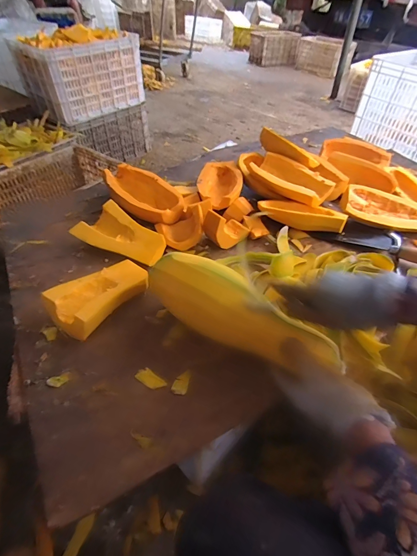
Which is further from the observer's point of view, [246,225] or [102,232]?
[246,225]

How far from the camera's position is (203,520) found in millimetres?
266

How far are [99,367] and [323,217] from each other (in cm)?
55.5

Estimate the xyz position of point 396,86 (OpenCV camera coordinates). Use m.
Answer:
(0.689, -0.700, 1.100)

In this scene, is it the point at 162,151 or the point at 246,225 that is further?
the point at 162,151

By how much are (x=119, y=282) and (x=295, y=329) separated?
30.9 centimetres

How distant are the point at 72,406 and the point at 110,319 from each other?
0.499 feet

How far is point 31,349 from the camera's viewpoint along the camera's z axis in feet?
1.612

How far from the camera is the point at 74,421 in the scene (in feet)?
1.358

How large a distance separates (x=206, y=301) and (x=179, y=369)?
0.403ft

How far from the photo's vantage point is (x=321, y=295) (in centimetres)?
38.3

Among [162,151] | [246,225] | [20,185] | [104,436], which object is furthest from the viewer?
[162,151]

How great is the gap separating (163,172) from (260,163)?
0.300m

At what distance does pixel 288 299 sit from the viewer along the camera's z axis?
428 mm

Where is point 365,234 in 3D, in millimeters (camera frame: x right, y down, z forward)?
(392, -107, 746)

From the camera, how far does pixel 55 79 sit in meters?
1.339

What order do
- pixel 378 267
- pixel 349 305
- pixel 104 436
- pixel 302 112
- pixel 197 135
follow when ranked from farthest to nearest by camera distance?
pixel 302 112
pixel 197 135
pixel 378 267
pixel 104 436
pixel 349 305

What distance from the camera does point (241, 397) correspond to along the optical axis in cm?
45.5

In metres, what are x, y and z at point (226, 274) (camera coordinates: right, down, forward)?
(0.027, -0.006, 0.454)

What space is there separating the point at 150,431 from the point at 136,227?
0.402 meters

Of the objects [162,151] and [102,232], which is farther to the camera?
[162,151]

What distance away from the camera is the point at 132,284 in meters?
0.532

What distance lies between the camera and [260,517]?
269 mm
